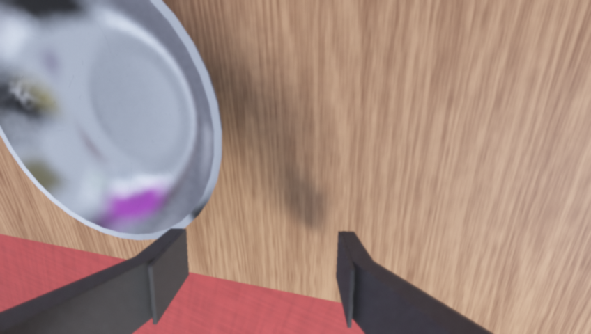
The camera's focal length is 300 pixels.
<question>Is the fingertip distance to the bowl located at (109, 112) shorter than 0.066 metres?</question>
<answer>no</answer>
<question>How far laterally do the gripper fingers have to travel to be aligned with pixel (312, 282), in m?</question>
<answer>0.022 right</answer>
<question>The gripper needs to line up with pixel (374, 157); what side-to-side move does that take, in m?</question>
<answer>0.045 right</answer>
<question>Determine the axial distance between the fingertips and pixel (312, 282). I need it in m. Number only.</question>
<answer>0.026</answer>
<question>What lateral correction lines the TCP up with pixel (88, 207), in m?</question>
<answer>0.087 left</answer>
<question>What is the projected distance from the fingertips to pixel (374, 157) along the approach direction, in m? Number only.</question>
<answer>0.007</answer>
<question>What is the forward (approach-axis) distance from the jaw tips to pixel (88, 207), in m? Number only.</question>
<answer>0.026</answer>
